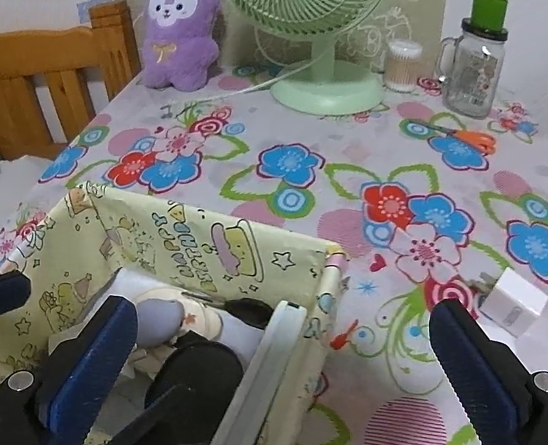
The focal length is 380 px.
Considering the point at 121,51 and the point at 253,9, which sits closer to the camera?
the point at 253,9

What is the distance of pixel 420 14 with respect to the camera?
53.1 cm

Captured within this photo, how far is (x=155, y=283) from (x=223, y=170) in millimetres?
169

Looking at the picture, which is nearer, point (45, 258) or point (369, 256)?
point (45, 258)

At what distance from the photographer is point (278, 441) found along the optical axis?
0.448 feet

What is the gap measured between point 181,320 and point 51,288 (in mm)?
98

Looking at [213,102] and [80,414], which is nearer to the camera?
[80,414]

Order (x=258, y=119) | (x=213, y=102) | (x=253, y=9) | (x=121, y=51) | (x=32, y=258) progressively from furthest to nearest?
(x=121, y=51), (x=213, y=102), (x=258, y=119), (x=253, y=9), (x=32, y=258)

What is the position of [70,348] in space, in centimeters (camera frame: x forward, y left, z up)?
(8.3, 5.2, -3.3)

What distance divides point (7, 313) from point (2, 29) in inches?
31.17

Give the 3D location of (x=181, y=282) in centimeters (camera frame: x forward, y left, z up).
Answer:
(27.8, 7.0, -4.6)

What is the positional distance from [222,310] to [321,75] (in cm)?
39.4

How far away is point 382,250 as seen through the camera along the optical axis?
32.7 cm

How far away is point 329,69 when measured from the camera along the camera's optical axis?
0.521 meters

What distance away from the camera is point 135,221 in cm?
25.2

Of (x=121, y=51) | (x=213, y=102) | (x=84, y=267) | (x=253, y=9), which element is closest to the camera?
(x=84, y=267)

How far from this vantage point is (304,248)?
0.214m

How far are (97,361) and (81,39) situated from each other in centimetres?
71.4

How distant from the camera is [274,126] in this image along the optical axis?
487 millimetres

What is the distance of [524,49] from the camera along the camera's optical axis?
1.719 ft

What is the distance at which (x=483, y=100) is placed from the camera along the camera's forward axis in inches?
18.51

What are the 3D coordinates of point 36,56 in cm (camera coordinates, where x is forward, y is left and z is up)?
(62.5, 50.5, 34.0)

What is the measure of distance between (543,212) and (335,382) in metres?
0.307
